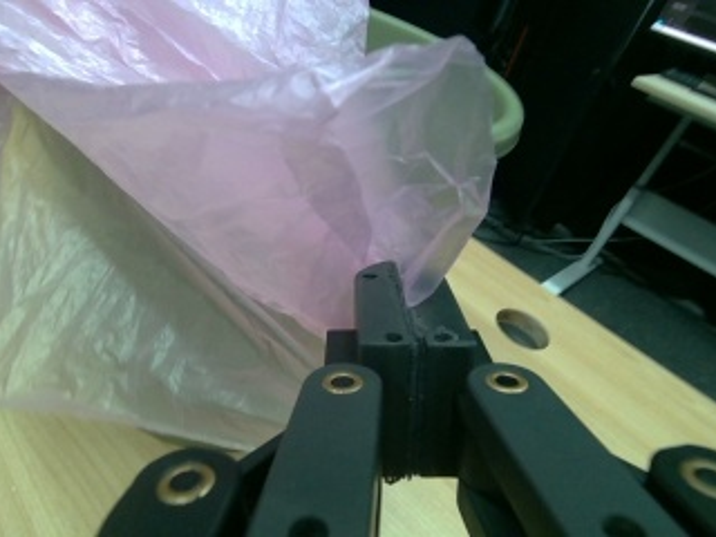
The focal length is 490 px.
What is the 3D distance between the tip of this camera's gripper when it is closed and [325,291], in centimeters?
3.1

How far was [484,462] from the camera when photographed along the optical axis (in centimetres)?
7.1

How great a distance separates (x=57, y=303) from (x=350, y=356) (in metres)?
0.135

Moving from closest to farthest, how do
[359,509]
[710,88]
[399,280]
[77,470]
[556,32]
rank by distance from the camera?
[359,509] → [399,280] → [77,470] → [710,88] → [556,32]

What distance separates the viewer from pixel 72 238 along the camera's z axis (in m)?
0.173

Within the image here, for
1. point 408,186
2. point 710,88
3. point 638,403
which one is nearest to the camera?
point 408,186

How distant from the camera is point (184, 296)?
170mm

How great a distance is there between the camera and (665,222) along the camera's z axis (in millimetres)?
1704

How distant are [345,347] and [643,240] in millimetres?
2165

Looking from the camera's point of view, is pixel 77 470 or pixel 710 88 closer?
pixel 77 470

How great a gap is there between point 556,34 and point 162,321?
1884 mm

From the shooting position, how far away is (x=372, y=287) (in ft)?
0.324

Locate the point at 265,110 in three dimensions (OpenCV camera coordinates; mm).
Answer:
(-24, -41, 126)

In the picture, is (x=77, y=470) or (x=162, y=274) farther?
(x=77, y=470)

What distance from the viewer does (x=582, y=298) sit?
1.761 meters

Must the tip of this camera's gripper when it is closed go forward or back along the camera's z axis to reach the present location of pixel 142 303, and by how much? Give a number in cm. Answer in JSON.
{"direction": "forward", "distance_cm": 6.0}

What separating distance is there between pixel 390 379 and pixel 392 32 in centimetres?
26.4

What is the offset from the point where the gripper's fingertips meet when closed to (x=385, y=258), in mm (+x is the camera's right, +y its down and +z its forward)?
(-1, -11, 12)

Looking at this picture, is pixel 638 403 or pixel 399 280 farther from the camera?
pixel 638 403

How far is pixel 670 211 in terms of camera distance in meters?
1.694

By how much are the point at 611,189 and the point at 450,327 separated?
201.7cm

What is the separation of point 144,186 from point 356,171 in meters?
0.062

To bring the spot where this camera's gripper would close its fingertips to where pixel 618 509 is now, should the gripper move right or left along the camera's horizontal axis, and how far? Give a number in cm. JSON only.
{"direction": "right", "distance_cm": 1.8}

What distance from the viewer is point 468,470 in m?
0.076

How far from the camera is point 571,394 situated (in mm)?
373

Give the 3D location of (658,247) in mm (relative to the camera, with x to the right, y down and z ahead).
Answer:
(1185, -84, 1906)

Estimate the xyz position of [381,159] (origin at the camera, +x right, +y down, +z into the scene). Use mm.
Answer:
(6, -29, 128)
